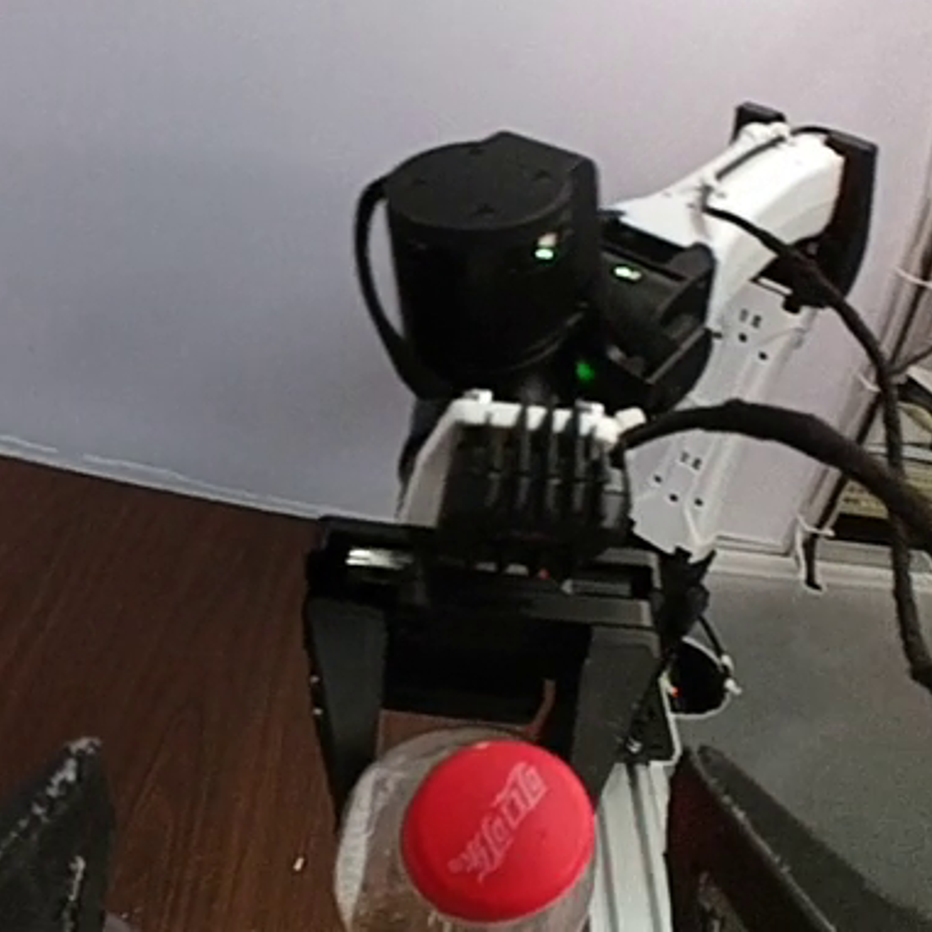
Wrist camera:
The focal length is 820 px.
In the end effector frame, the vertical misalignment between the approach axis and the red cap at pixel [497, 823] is 2.3 cm down.
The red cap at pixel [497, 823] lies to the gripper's right.
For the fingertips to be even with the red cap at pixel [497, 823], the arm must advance 1.1 cm.
